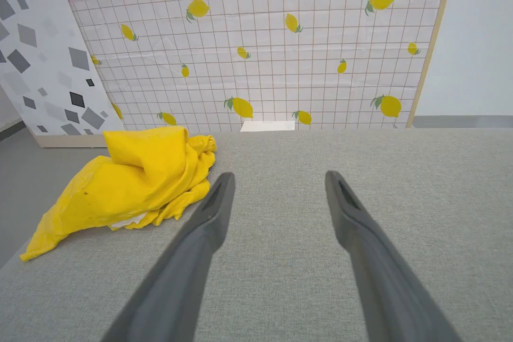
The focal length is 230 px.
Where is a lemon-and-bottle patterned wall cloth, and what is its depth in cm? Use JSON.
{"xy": [210, 64], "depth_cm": 86.7}
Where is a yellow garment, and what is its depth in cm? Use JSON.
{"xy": [149, 181], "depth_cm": 26.2}
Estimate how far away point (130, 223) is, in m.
0.272
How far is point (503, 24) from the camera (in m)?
0.852
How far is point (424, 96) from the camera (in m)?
1.042
